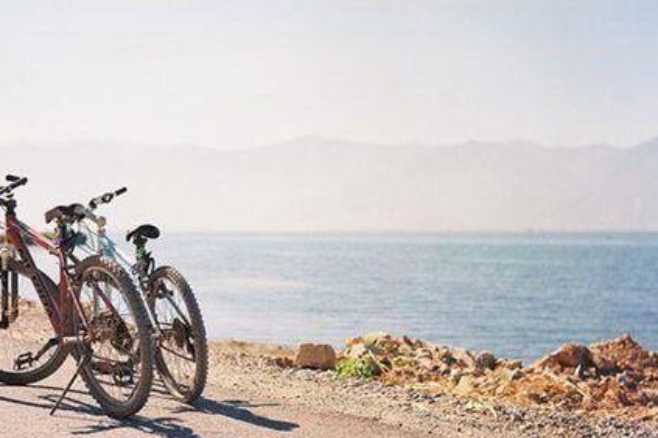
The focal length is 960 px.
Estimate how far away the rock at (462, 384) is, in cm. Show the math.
Edge pixels: (453, 389), (474, 389)
Physical size: about 22.7 cm
Size in the image = 474 - 453 = 21 px
Depth = focal length * physical size / size in the image = 960 * 22.7 / 21 = 1037.7 cm
